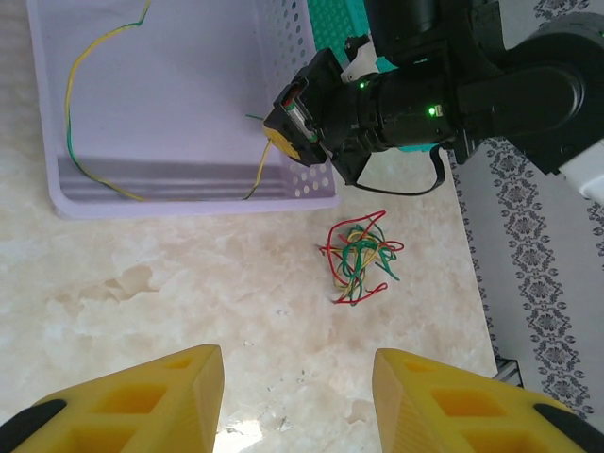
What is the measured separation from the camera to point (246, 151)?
1.376ft

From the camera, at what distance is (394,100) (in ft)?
0.812

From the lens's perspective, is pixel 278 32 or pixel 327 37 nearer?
pixel 278 32

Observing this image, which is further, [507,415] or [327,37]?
[327,37]

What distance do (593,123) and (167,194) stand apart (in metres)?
0.321

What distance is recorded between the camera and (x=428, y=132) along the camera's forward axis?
242mm

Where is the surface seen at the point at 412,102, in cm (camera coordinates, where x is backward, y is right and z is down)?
(-23.9, 7.6, -8.2)

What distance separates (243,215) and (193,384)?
337mm

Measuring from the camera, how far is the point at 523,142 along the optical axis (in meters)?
0.207

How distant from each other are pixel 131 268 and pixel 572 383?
0.746 metres

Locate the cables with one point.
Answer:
(359, 260)

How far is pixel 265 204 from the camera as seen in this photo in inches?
12.69

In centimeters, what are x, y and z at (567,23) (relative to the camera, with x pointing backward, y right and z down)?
(-19.3, 14.3, -10.8)

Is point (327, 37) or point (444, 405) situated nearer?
point (444, 405)

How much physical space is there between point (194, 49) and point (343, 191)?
0.817 feet

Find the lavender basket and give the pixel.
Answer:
(190, 199)

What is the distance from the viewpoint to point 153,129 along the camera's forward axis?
0.357m

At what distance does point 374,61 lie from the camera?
0.337 metres

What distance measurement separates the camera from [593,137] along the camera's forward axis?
0.184 meters
